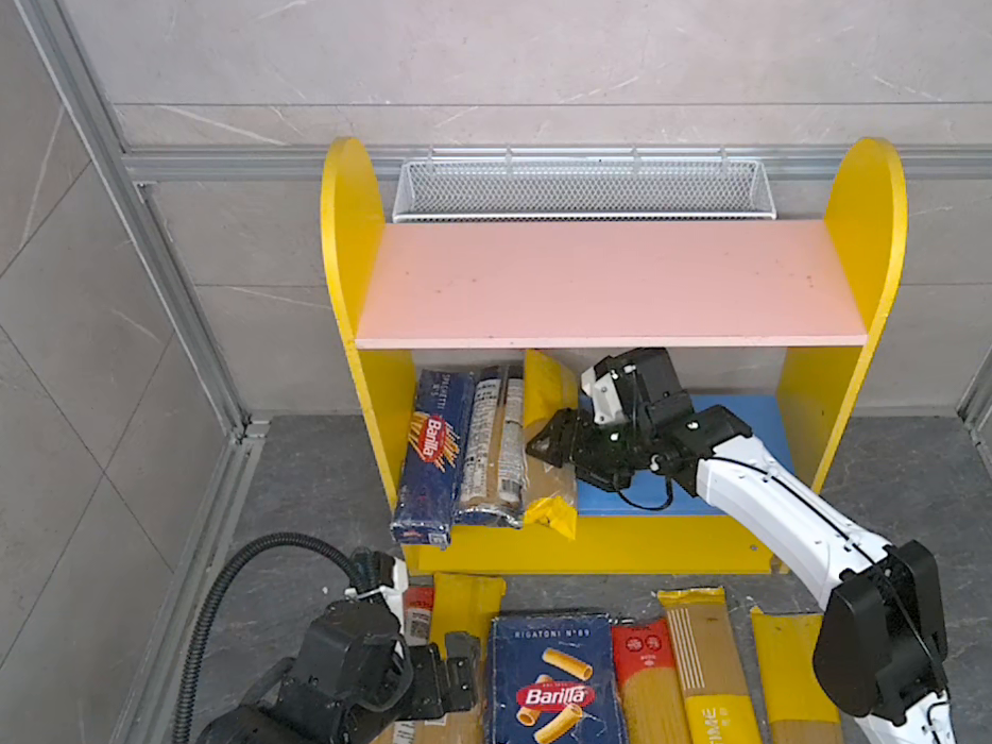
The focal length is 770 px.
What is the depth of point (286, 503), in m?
1.126
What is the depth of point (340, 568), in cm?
61.9
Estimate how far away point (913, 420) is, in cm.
123.7
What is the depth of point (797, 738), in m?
0.881
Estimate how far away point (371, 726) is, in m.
0.591
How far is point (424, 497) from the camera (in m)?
0.895
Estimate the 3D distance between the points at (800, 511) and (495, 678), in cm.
41.0
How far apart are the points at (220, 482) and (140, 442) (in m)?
0.207
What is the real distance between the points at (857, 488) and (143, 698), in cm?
101.6
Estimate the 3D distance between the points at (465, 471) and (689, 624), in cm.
33.6
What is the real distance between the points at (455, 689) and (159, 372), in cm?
67.5
